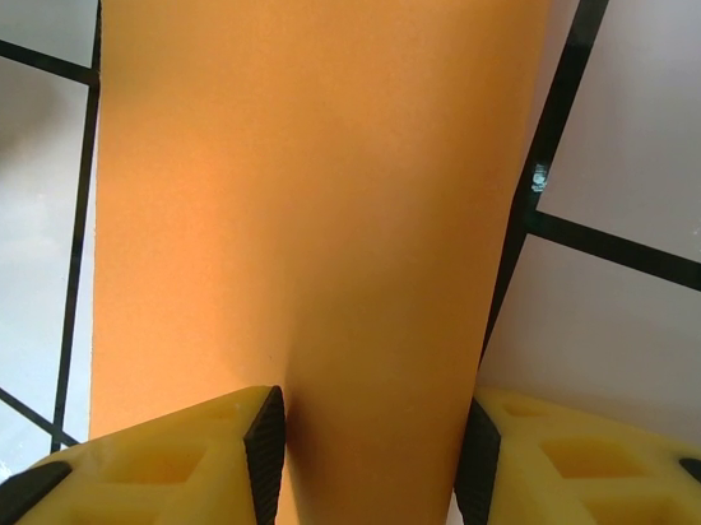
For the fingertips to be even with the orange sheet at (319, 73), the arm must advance 20 mm.
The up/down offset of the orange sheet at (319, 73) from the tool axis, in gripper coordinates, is 57 mm up.
